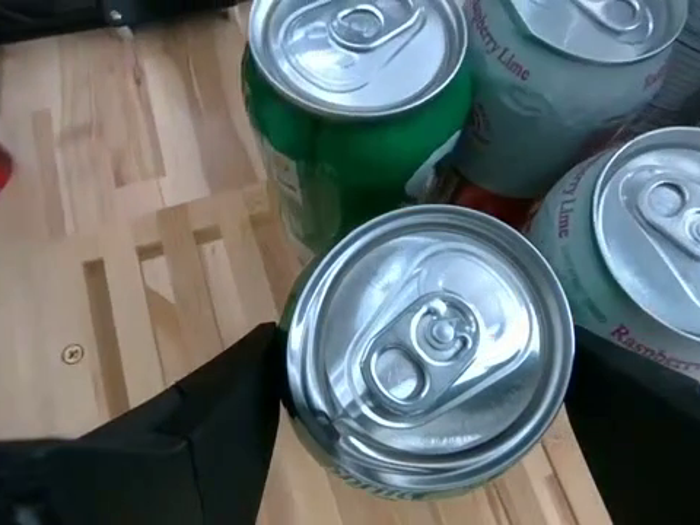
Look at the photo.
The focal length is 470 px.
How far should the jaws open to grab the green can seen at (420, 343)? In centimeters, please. Approximately 5.4 centimeters
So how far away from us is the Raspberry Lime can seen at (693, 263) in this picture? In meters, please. Approximately 0.103 meters
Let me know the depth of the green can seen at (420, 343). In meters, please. Approximately 0.086 meters
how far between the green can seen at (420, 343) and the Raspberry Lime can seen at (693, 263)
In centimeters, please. Approximately 6.5 centimeters
